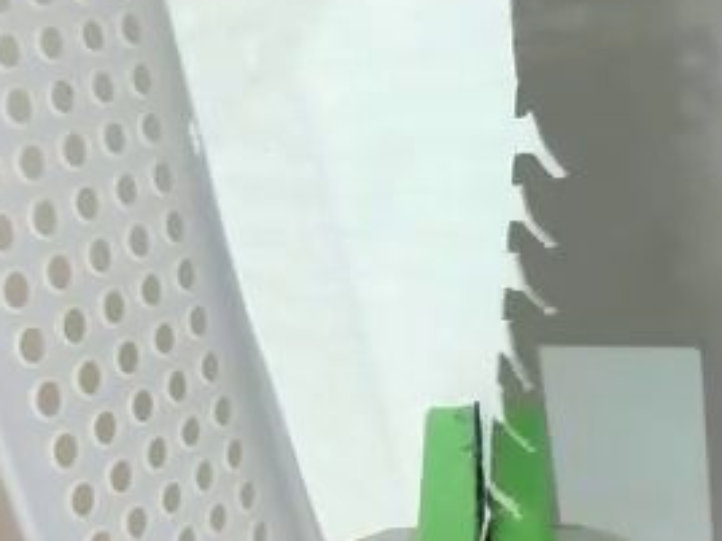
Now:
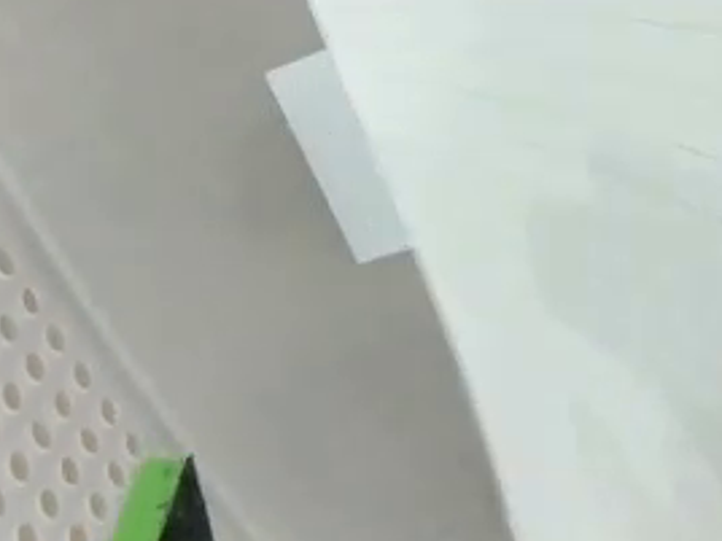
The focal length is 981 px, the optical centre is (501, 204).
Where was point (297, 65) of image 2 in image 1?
[569, 354]
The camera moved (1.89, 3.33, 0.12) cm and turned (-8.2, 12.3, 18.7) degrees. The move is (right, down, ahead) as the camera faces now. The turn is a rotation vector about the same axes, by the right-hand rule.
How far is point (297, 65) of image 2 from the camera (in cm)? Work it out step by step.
Match in image 1: (569, 354)
Lens distortion: small
Without the rotation = (569, 354) rotated by (8.2, -12.3, -18.7) degrees = (383, 219)
Disparity in y = 219 − 65 = 154 px
Pixels from centre = 219 − 204 = 15 px
Depth = (focal length × move down − pixels from centre × move ahead) / disparity = (981 × 3.33 − 15 × 0.12) / 154 = (3266.73 − 1.8) / 154 = 3264.93 / 154 = 21.2 cm
